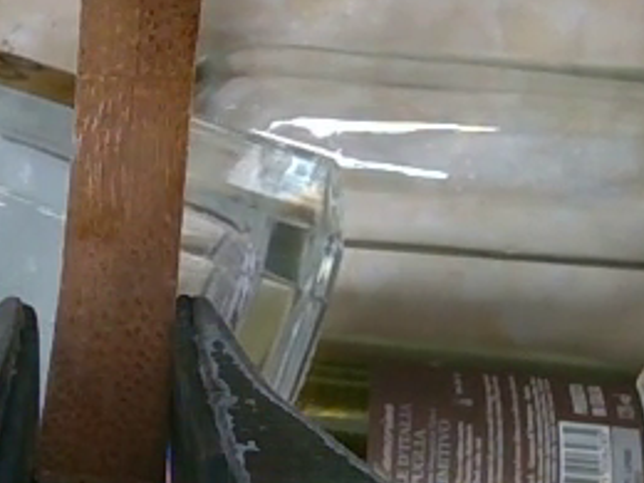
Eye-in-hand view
Q1. Estimate depth: point (617, 434).
A: 30.1 cm B: 62.5 cm
A1. A

Q2. How far away from the viewer does point (447, 174) sit?
A: 37.0 cm B: 8.0 cm C: 17.2 cm D: 79.3 cm
A2. A

Q3. If I'm looking through this camera, how far away is point (328, 147)?
A: 36.2 cm B: 51.6 cm
A3. A

Q4. What distance is point (295, 357) from the camera at?
A: 38.1 cm B: 19.2 cm C: 9.7 cm
A4. B

Q5. What is the depth value of point (16, 385)?
A: 48.3 cm B: 4.9 cm C: 10.5 cm D: 22.5 cm
A5. C

Q6. Is it the case that point (33, 221) lies farther from the camera than point (241, 434)?
A: Yes B: No
A6. A

Q7. Estimate, in the real 3D scene, the distance from point (328, 147) to point (33, 221).
A: 13.3 cm B: 20.5 cm
A7. B

